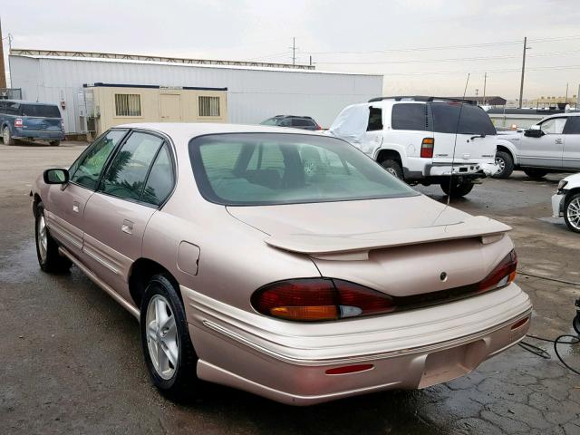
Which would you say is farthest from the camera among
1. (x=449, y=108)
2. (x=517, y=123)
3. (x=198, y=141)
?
(x=517, y=123)

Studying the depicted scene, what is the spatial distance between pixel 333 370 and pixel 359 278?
393 mm

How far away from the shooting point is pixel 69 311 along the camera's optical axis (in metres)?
4.36

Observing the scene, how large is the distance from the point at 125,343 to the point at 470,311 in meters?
2.33

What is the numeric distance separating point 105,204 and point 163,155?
657 millimetres

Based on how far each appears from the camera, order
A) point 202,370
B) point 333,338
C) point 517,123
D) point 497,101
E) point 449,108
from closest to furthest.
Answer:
1. point 333,338
2. point 202,370
3. point 449,108
4. point 517,123
5. point 497,101

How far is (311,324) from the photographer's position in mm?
2289

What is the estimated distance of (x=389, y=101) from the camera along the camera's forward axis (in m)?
10.9

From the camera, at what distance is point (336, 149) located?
393cm

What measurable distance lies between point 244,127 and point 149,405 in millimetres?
1893

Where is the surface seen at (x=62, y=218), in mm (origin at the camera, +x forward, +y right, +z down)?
(4551, -1888, 11)

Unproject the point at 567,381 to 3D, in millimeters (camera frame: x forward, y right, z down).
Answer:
(3389, 1713, 1009)

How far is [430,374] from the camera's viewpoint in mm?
2455

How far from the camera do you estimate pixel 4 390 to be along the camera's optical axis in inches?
123

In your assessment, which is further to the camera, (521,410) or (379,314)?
(521,410)

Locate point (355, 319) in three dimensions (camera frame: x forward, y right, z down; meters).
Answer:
(2.34, 0.28, 0.43)

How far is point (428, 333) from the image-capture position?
2.41 metres

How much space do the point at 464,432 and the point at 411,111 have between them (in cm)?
824

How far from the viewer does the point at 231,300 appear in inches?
95.8

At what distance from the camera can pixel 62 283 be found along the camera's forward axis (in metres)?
5.07

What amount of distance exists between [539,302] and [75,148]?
22.2 m

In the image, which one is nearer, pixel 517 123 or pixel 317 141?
pixel 317 141
